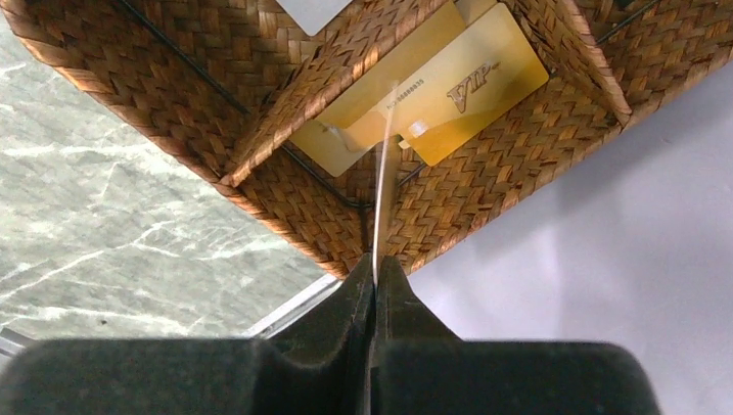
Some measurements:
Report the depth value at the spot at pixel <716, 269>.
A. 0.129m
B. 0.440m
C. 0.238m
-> C
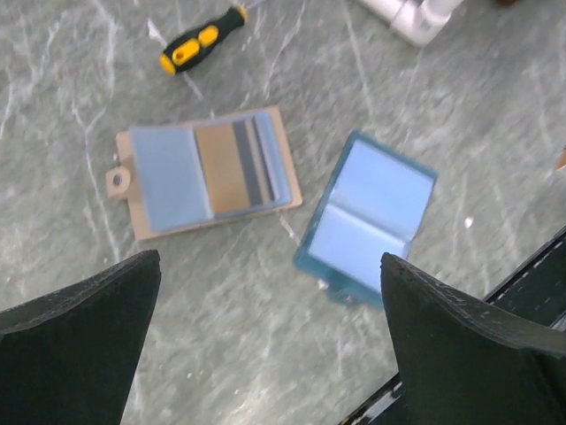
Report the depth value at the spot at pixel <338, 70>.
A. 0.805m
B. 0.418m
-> B
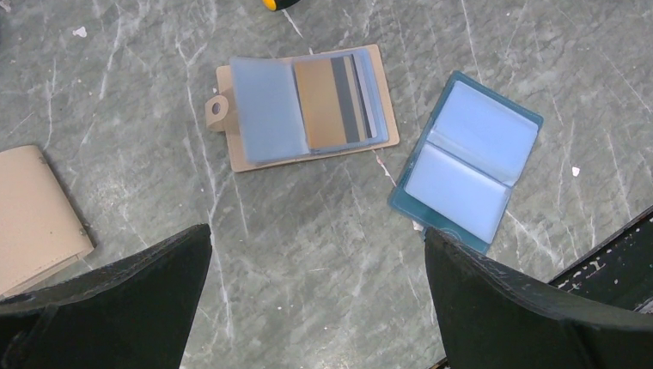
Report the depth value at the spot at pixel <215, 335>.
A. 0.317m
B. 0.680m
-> A
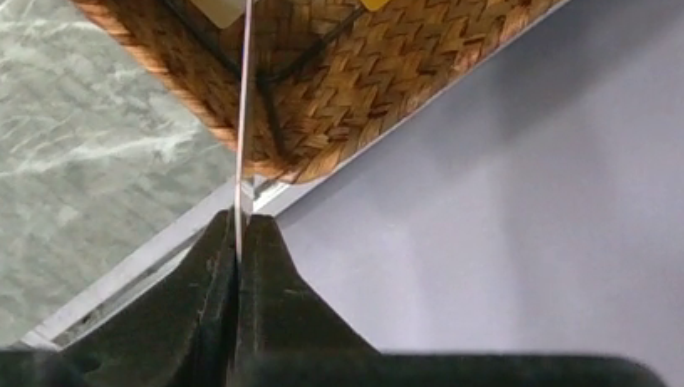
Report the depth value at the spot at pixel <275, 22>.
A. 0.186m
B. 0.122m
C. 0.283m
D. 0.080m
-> C
